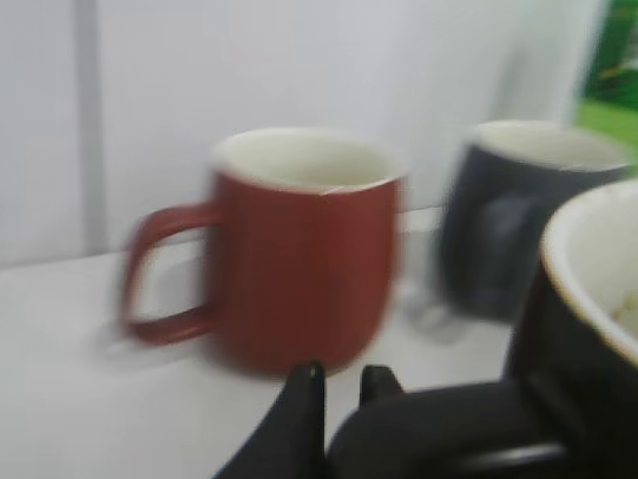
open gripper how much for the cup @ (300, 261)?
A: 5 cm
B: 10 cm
B: 10 cm

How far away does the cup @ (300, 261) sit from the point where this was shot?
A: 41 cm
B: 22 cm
B: 22 cm

